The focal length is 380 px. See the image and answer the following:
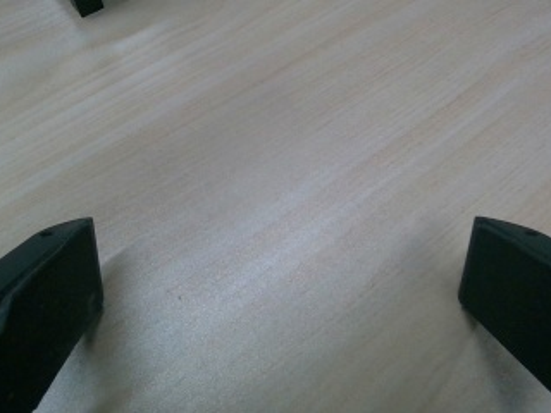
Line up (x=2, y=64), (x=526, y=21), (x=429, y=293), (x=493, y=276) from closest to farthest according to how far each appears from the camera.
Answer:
(x=493, y=276) → (x=429, y=293) → (x=2, y=64) → (x=526, y=21)

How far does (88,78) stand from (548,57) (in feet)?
0.562

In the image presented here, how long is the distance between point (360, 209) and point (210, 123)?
0.185ft

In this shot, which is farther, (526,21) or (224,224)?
(526,21)

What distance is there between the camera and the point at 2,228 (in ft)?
0.339

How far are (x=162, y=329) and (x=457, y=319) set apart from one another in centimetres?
7.7

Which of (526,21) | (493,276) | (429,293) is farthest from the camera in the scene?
(526,21)

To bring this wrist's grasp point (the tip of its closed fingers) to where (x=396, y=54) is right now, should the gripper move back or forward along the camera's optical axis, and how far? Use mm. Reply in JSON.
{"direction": "forward", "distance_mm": 32}

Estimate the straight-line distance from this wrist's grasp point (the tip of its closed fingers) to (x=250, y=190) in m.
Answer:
0.015

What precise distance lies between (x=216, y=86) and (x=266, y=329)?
0.279 ft

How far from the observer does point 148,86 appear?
0.131 metres

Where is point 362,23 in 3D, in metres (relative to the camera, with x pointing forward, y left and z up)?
(0.153, -0.034, 0.073)

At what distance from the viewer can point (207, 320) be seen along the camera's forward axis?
0.316ft

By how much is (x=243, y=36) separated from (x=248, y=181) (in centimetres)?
6.5

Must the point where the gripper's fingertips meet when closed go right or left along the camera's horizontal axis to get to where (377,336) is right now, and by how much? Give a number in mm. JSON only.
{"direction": "right", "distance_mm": 26}

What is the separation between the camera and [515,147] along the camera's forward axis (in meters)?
0.129

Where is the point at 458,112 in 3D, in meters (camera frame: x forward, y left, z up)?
(0.134, -0.063, 0.032)

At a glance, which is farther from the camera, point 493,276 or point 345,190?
point 345,190

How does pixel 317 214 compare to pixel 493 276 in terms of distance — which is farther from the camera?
pixel 317 214

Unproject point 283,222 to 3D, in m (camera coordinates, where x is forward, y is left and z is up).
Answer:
(0.111, -0.002, -0.005)

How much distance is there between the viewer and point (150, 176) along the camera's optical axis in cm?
11.5

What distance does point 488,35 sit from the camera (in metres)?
0.153

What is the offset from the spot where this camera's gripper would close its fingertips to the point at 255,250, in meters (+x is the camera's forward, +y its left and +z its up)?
(-0.008, 0.005, -0.005)

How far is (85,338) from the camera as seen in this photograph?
3.59 inches

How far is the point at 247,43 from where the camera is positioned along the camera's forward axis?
0.143 m

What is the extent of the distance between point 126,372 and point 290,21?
0.138 meters

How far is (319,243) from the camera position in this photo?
109mm
